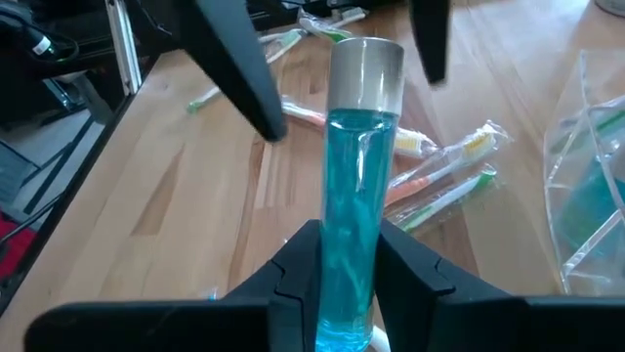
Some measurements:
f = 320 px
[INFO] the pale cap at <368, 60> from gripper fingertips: 5.5 centimeters
